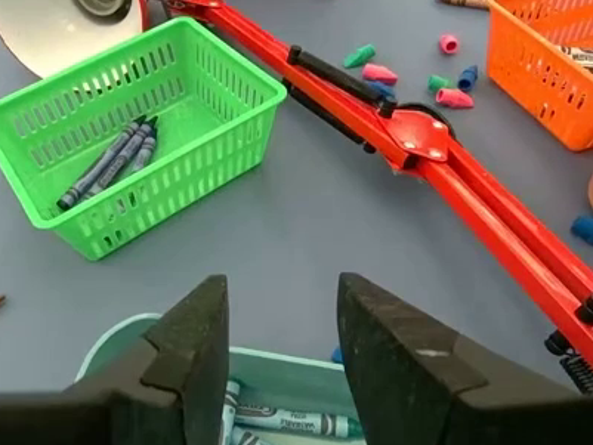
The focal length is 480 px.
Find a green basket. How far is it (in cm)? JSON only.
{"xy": [173, 76], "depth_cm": 34.0}
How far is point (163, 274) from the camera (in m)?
0.270
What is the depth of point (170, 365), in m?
0.066
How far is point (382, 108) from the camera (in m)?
0.280
